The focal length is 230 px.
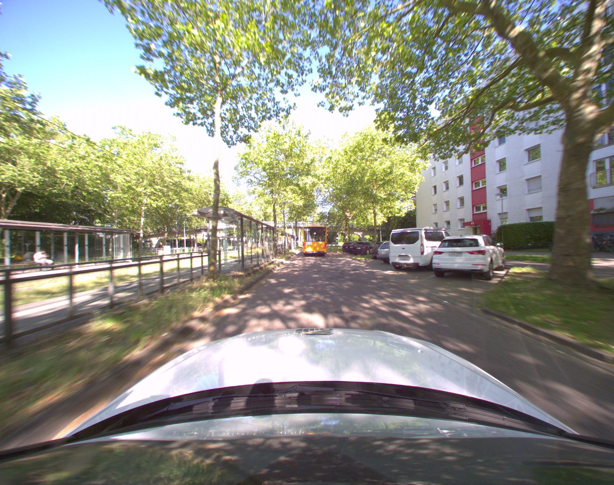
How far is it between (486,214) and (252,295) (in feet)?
95.0

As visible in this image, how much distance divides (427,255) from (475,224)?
2085 cm

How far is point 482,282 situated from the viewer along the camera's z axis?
7613 mm

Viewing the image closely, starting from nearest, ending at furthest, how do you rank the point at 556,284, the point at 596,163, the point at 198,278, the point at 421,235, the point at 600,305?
the point at 600,305 < the point at 556,284 < the point at 198,278 < the point at 421,235 < the point at 596,163

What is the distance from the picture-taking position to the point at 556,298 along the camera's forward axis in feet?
15.7

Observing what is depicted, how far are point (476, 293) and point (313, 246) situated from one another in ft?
58.6

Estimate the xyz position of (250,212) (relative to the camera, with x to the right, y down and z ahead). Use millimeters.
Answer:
(-11943, -5606, 45413)

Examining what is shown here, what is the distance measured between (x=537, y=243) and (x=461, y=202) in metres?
13.3

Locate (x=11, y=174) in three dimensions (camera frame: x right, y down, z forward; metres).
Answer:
(-20.37, -4.45, 15.60)

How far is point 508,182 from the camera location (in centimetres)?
2304

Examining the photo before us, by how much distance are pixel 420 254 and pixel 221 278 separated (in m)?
8.48

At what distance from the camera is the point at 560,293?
16.6ft

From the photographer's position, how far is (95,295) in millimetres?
5548

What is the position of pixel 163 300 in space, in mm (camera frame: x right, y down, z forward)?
(-3236, 1290, 5035)

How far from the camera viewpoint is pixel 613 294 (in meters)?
4.92

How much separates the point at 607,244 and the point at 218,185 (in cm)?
2110

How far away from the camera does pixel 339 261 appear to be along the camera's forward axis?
18743 mm

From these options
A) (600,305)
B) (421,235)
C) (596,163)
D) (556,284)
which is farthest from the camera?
(596,163)

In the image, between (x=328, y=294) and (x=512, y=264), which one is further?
(x=512, y=264)

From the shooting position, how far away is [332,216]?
46.1 metres

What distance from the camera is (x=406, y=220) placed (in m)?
53.9

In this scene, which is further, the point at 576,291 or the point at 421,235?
the point at 421,235

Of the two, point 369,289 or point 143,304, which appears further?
point 369,289
